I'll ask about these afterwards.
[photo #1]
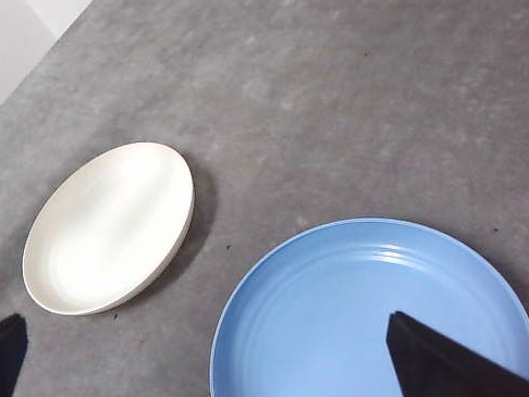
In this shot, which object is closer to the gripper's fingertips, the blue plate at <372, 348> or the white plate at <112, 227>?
the blue plate
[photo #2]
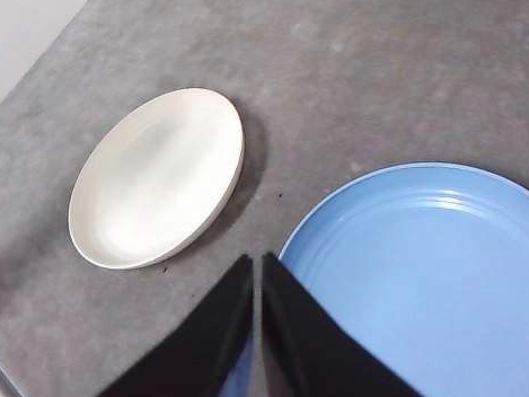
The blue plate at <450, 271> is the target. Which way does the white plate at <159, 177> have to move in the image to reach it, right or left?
right
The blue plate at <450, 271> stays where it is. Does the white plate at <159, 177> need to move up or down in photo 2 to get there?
down
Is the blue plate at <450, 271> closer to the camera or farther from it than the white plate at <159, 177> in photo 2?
closer
